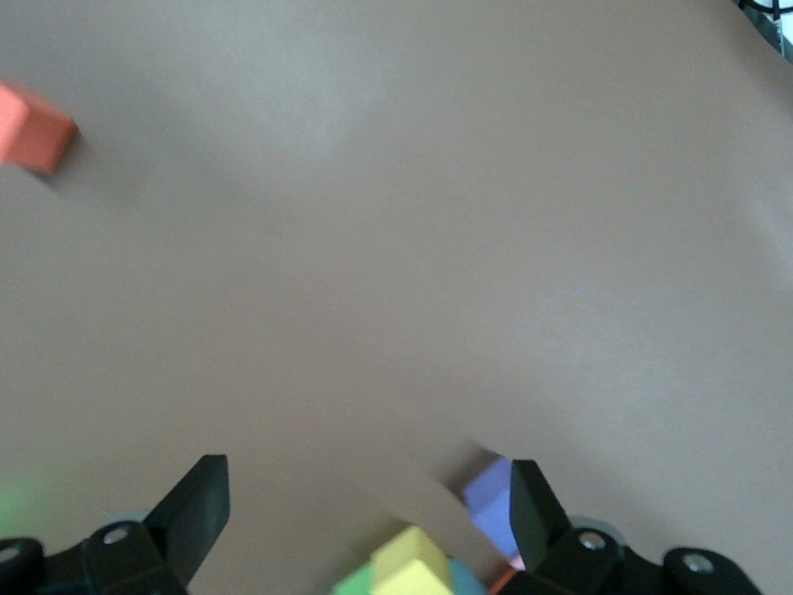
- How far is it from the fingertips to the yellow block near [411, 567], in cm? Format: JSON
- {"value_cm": 38.7}
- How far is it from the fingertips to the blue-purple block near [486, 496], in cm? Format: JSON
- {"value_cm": 37.5}
